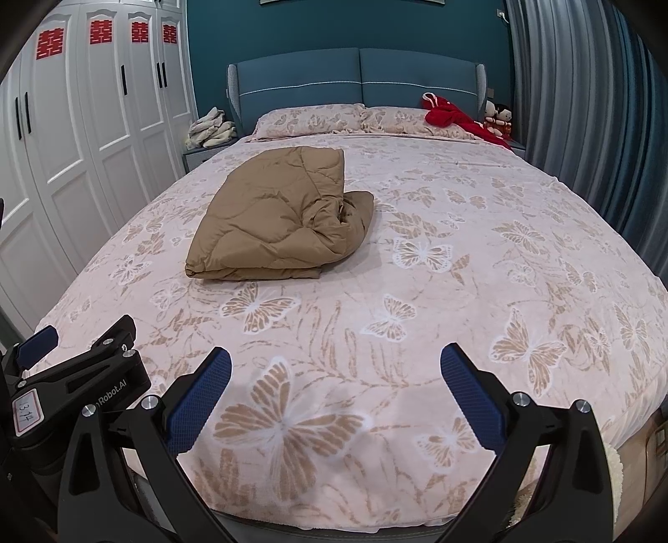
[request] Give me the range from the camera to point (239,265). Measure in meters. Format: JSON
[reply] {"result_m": 0.355}
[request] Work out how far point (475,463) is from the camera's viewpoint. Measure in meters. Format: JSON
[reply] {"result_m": 0.168}
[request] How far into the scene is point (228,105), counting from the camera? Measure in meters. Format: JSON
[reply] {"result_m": 1.683}
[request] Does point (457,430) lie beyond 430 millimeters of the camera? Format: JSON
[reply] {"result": false}
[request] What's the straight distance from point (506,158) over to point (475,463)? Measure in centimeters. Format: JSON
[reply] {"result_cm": 137.0}
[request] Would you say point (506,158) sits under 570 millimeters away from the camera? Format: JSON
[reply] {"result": false}
